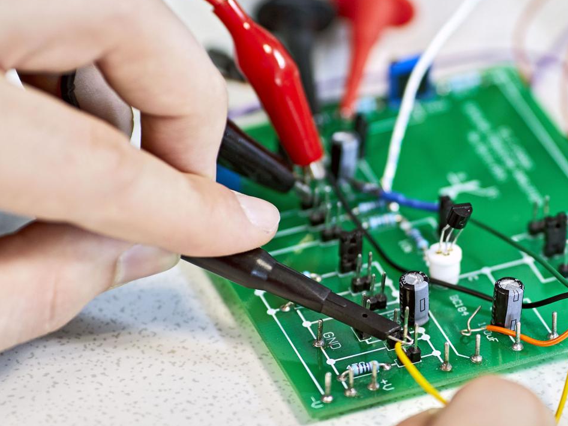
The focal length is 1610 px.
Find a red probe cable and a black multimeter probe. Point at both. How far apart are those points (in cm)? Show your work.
Red probe cable: at (263, 73), depth ~ 41.7 cm
Black multimeter probe: at (295, 290), depth ~ 38.9 cm
Offset across the image ~ 5.7 cm
Depth offset = 41.7 - 38.9 = 2.8 cm
Straight-line distance = sqrt(offset across the image**2 + depth offset**2) = sqrt(5.7**2 + 2.8**2) = 6.4 cm
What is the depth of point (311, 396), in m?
0.39
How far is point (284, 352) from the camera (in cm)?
39.2
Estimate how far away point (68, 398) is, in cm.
38.5
